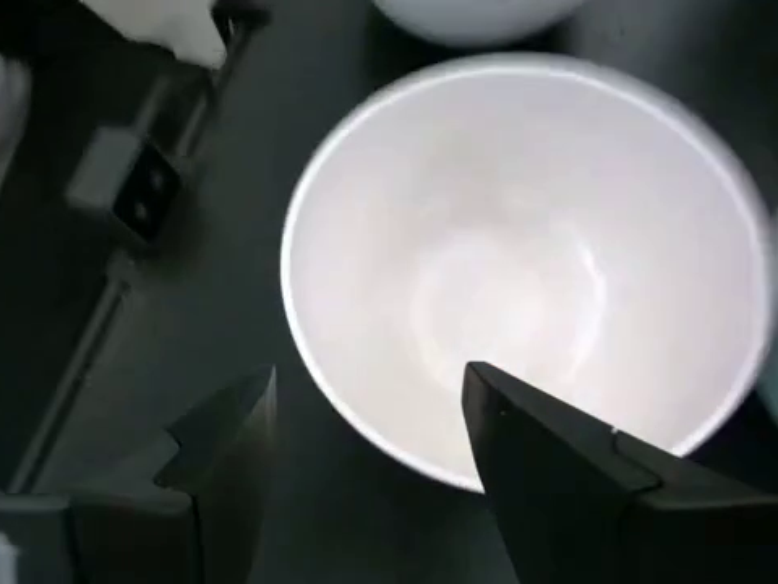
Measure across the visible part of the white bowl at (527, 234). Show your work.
Actual span ≈ 14.9 cm
Opposite edges: (285, 307), (766, 224)
Apparent span = √((766 - 285)² + (307 - 224)²) = 488 px
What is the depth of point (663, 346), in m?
0.178
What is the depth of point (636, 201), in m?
0.189
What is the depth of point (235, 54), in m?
0.304
